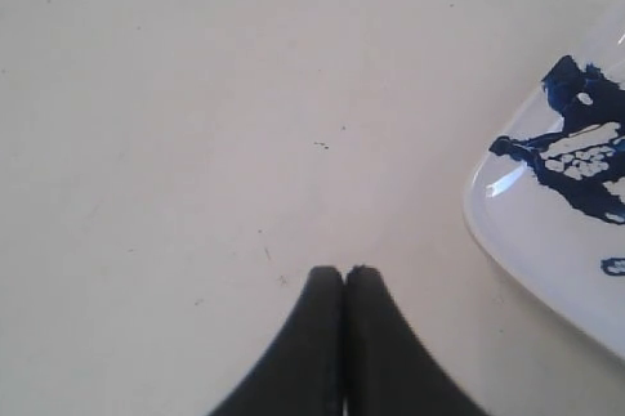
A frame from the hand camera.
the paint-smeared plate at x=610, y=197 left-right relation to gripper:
Right.
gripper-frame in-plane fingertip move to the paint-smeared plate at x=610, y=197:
Right by 11.9 cm, then down by 4.9 cm.
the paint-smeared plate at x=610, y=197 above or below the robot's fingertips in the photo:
Above.
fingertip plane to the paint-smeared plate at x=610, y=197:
15.5 cm.
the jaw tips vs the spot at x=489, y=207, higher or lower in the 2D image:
Lower.
